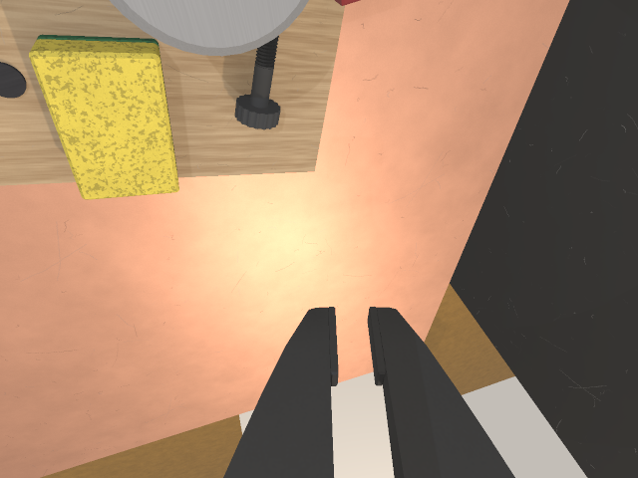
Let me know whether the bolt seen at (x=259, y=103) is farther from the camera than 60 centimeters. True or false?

False

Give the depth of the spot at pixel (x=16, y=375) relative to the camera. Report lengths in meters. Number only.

0.37

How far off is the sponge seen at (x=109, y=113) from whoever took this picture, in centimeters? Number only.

21

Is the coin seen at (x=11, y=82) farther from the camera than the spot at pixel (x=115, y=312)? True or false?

False

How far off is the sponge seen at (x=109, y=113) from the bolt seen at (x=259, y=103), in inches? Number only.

3

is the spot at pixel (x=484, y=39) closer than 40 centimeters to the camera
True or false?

True

